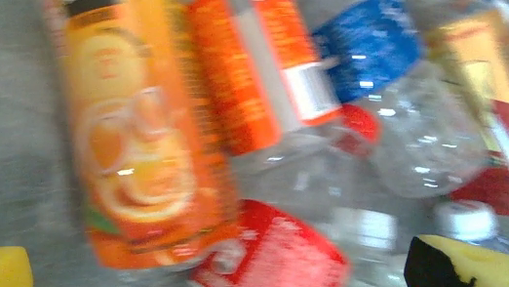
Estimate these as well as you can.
If you use the orange juice bottle seen at (x=134, y=153) as a reference, is the blue-label bottle seen at (x=363, y=39) on the left or the right in the photo?
right
In the wrist camera image, does the red-label bottle seen at (x=279, y=280) need to be moved right or left to be at the orange juice bottle seen at (x=134, y=153)?
left
Would carrying the blue-label bottle seen at (x=363, y=39) to the orange juice bottle seen at (x=134, y=153) move it farther from the camera or closer to the camera?
closer
with the blue-label bottle seen at (x=363, y=39) as reference, is the red-label bottle seen at (x=279, y=280) up or down in the image
down
